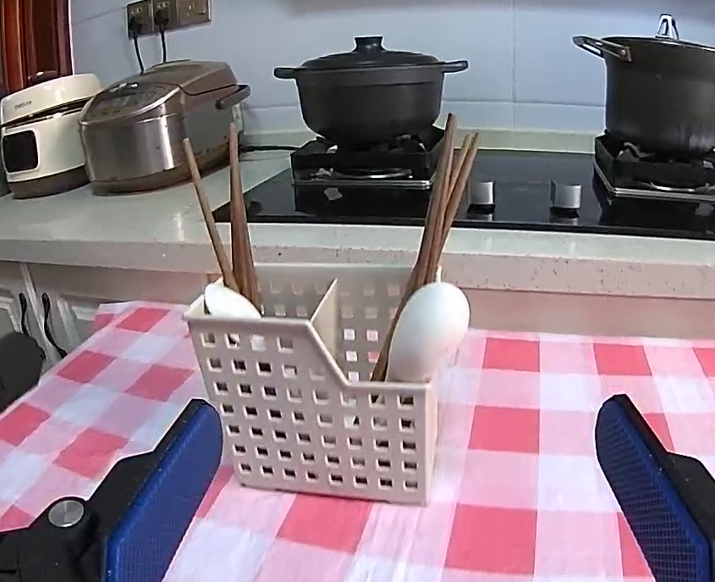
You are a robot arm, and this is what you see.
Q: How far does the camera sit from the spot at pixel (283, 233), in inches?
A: 24
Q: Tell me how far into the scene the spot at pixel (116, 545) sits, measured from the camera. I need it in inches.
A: 3
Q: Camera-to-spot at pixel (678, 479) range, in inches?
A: 3
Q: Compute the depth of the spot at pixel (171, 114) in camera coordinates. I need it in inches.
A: 33
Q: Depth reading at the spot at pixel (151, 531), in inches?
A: 3
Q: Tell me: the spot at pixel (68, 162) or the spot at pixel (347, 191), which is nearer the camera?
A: spot at pixel (347, 191)
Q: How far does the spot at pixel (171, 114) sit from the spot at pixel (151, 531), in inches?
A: 34
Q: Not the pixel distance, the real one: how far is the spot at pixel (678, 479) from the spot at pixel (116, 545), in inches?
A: 4
